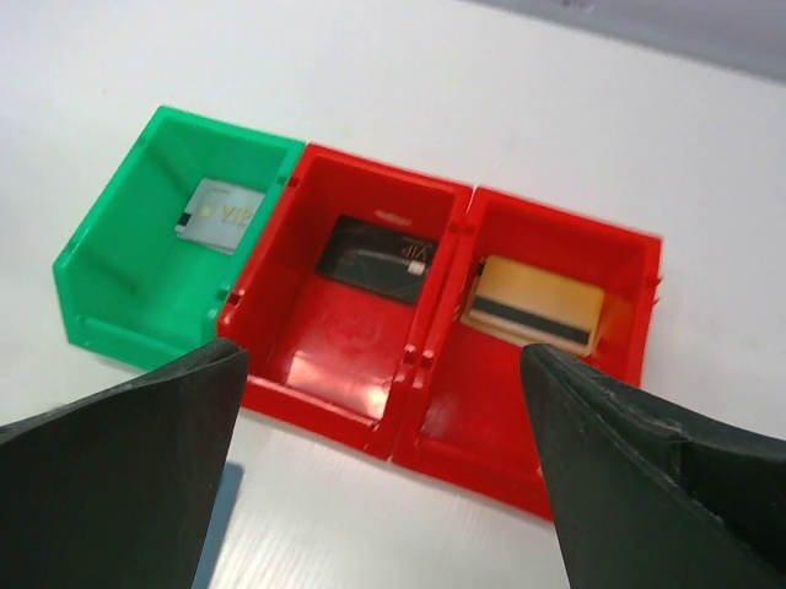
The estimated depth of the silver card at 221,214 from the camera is 39.4 cm.
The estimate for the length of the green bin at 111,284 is 18.2 cm.
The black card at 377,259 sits 37.5 cm from the camera.
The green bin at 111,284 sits 34.5 cm from the camera.
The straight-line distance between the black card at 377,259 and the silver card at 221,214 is 13.5 cm.
